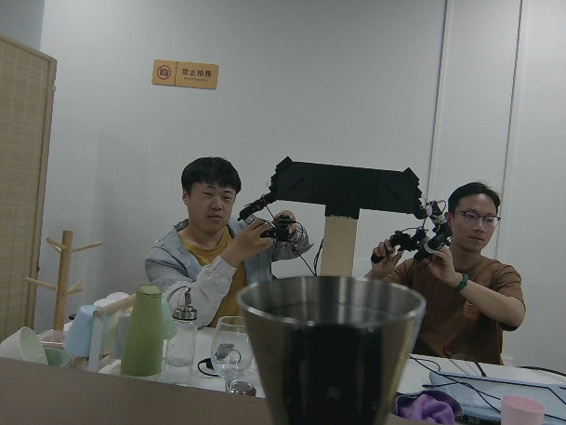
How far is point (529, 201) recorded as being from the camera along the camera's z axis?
2486 millimetres

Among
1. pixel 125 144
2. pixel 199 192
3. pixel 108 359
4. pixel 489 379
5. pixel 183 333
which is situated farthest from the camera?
pixel 125 144

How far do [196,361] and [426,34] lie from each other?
7.621ft

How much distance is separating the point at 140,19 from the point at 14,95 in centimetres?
126.1

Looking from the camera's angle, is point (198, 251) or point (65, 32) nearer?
point (198, 251)

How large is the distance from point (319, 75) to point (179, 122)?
2.947ft

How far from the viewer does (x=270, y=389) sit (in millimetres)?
266

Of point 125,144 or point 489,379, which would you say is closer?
point 489,379

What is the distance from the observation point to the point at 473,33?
8.335 feet

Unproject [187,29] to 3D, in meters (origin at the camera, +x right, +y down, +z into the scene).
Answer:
(-0.591, -1.131, 2.681)

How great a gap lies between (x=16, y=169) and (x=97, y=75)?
1.197 meters

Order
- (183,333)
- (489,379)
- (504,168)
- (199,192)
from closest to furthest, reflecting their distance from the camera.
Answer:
(183,333), (489,379), (199,192), (504,168)

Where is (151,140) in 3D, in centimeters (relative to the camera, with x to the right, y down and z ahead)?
(-81.7, -44.3, 268.8)

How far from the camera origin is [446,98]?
2.549 meters

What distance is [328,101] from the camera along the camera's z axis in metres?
2.607

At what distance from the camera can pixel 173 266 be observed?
1.433 meters

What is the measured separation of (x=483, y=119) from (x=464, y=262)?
125.7 centimetres

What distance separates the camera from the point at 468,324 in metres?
1.551

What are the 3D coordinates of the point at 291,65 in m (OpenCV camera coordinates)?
(0.051, -0.891, 2.627)

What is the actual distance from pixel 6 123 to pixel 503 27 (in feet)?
8.591

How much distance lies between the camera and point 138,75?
8.864 ft

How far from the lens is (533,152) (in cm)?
249.1

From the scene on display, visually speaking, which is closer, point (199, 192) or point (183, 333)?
point (183, 333)
